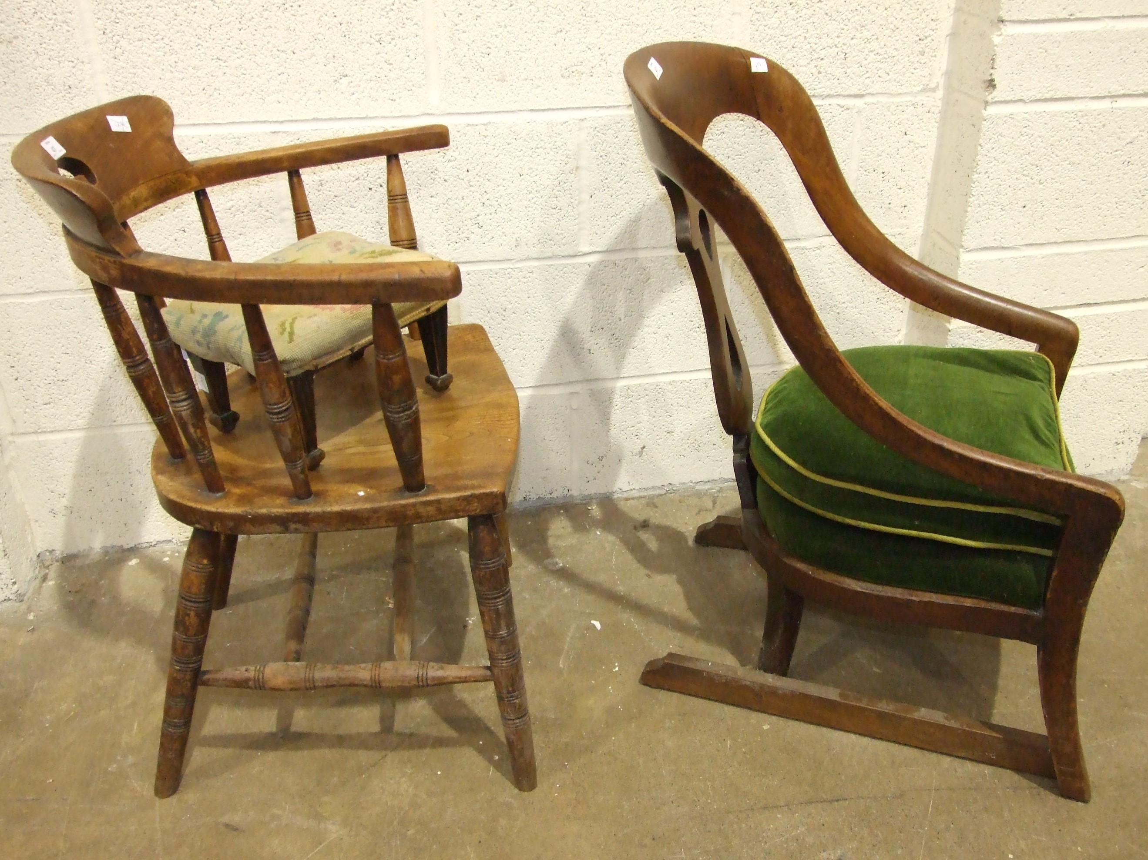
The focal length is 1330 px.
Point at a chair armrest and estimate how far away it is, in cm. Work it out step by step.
Position in the image: (267, 277)
Opposite edges: (75, 263), (461, 287)
Apparent span = √((461 − 75)² + (287 − 263)²) = 387 px
Real span ≈ 45.0 cm
Depth = focal length × real span ÷ apparent span = 1330 × 45.0 ÷ 387 = 154.7 cm
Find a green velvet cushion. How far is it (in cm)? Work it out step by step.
Position in the image: (906, 495)
Opposite edges: (754, 465), (1071, 467)
Apparent span = √((1071 − 754)² + (467 − 465)²) = 317 px
Real span ≈ 42.9 cm
Depth = focal length × real span ÷ apparent span = 1330 × 42.9 ÷ 317 = 180.0 cm
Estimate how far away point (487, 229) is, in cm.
223.5
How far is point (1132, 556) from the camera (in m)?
2.33
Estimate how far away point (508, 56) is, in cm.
211.2
